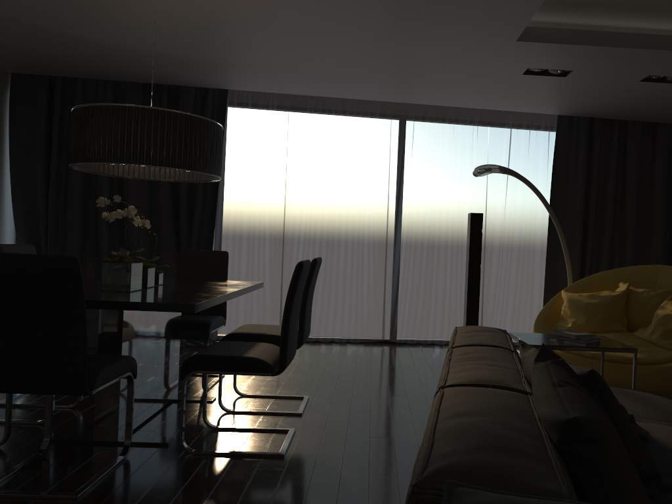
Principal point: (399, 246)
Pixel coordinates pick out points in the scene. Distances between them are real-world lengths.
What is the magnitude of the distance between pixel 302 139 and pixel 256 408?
10.9 ft

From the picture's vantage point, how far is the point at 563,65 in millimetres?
4430

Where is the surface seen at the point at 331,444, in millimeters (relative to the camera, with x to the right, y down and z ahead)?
(-361, 1044, 3039)

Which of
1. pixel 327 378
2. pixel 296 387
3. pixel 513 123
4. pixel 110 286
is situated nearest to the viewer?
pixel 110 286

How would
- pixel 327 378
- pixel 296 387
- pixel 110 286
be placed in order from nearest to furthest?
pixel 110 286
pixel 296 387
pixel 327 378

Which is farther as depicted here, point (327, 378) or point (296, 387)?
point (327, 378)

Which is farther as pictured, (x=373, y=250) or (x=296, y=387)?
(x=373, y=250)

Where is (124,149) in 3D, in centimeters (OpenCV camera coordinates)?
(-140, -49, 294)

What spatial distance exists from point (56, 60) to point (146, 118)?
267 centimetres

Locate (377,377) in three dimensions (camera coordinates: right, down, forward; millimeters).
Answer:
(-182, 1054, 4632)

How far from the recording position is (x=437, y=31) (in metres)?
3.84

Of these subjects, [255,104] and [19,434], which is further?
[255,104]

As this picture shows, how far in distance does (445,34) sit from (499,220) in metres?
2.87

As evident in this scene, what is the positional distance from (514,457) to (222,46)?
4091 mm

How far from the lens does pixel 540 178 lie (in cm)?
649

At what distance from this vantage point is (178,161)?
305 centimetres

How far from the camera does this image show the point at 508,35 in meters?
3.85

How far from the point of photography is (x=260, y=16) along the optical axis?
12.2 feet

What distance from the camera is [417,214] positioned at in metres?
6.34

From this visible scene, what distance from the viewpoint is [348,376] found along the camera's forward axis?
4636mm

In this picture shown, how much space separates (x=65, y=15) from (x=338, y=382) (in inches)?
125

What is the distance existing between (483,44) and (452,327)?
325 centimetres

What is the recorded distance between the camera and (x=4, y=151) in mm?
5501
